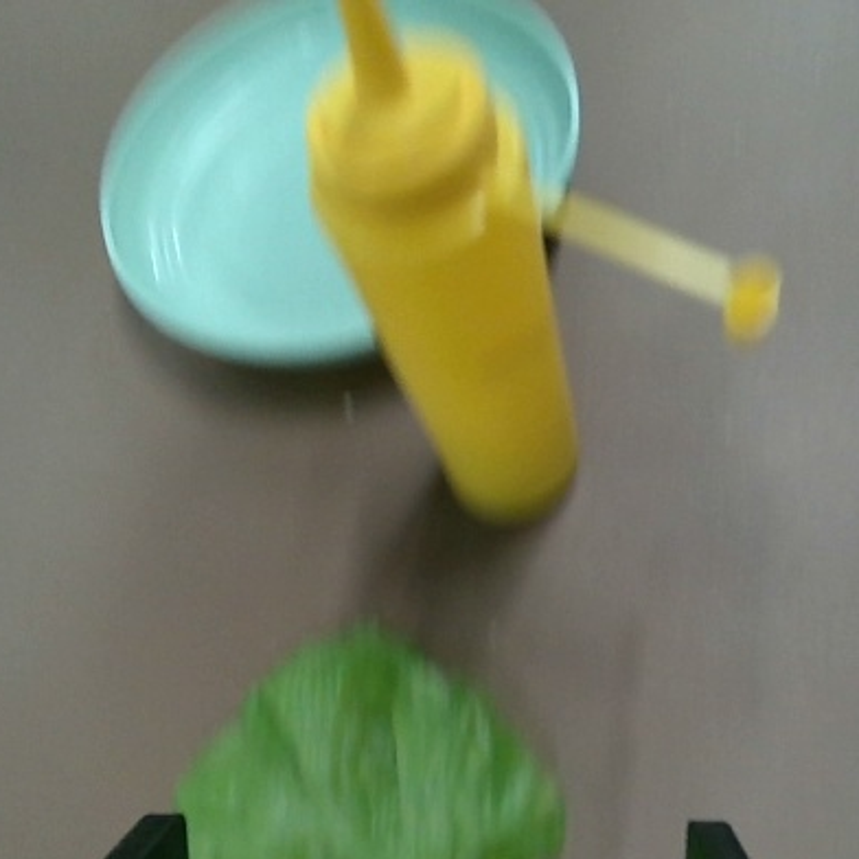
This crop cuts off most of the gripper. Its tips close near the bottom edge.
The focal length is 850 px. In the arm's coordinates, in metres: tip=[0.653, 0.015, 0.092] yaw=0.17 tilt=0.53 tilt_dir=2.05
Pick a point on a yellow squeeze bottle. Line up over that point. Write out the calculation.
Yellow squeeze bottle: at (419, 169)
Where the gripper would land: (512, 847)
Error right in the image ≈ 0.006 m, after correcting for the viewing angle (in raw pixels, the point is left of the landing spot)
Error up in the image ≈ 0.116 m
Image right, in the arm's axes = (cos(yaw), sin(yaw)) = (cos(0.17), sin(0.17)) = (0.986, 0.169)
Image up, in the arm's axes = (-sin(yaw), cos(yaw)) = (-0.169, 0.986)
Move = error right × image right + error up × image up = 0.006 × (0.986, 0.169) + 0.116 × (-0.169, 0.986) = (-0.014, 0.115) m
New position = tip + move = (0.653, 0.015) + (-0.014, 0.115) = (0.639, 0.130) m
Length of the move = √((-0.014)² + 0.115²) = 0.116 m
Already lined up (within 0.02 m)? 0.116 ≥ 0.02, so no
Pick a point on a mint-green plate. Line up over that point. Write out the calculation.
Mint-green plate: at (215, 242)
Where the gripper would land: (512, 847)
Error right in the image ≈ -0.121 m
Error up in the image ≈ 0.238 m
Image right, in the arm's axes = (cos(yaw), sin(yaw)) = (cos(0.17), sin(0.17)) = (0.986, 0.169)
Image up, in the arm's axes = (-sin(yaw), cos(yaw)) = (-0.169, 0.986)
Move = error right × image right + error up × image up = -0.121 × (0.986, 0.169) + 0.238 × (-0.169, 0.986) = (-0.160, 0.214) m
New position = tip + move = (0.653, 0.015) + (-0.160, 0.214) = (0.493, 0.229) m
Length of the move = √((-0.160)² + 0.214²) = 0.267 m
Already lined up (within 0.02 m)? 0.267 ≥ 0.02, so no
